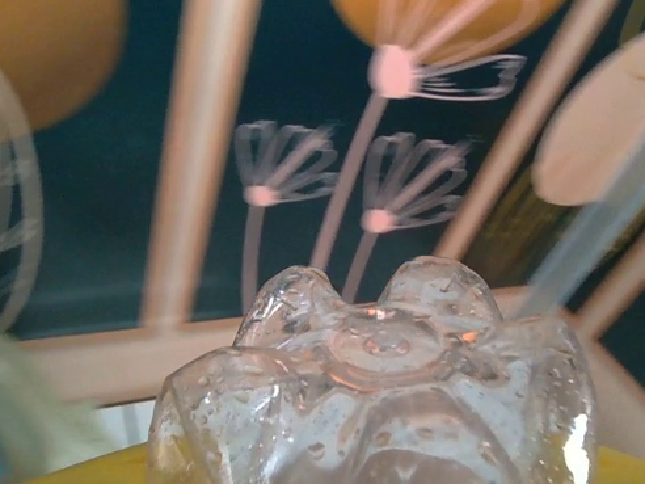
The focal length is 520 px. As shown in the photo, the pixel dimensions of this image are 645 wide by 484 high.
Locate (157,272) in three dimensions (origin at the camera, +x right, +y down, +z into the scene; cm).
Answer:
(-15.2, 2.8, 49.1)

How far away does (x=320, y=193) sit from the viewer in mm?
511

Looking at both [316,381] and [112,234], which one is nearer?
[316,381]

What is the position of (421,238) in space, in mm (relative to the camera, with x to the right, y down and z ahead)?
(120, -5, 624)

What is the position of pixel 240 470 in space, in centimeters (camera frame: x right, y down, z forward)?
(-1.0, 2.9, 6.4)

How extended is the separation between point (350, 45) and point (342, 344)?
1.244 feet

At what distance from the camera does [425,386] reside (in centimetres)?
7.0

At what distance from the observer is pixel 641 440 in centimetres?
70.8

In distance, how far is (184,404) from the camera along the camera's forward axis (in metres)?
0.070

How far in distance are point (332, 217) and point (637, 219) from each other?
18.87 inches

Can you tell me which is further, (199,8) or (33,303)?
(33,303)

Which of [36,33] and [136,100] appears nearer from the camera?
[36,33]

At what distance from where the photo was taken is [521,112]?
21.63 inches

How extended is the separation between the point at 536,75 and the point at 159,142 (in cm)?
37.3

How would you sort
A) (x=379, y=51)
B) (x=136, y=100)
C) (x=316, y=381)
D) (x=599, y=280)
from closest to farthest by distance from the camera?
(x=316, y=381)
(x=136, y=100)
(x=379, y=51)
(x=599, y=280)

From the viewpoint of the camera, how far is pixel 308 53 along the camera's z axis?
40.9 centimetres

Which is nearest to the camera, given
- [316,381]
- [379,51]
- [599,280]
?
[316,381]

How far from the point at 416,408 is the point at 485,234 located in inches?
25.33

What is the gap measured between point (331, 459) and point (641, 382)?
817mm

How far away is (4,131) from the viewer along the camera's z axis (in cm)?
35.9

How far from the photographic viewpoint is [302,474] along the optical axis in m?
0.062

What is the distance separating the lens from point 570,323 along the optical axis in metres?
0.810

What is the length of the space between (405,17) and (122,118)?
0.232m
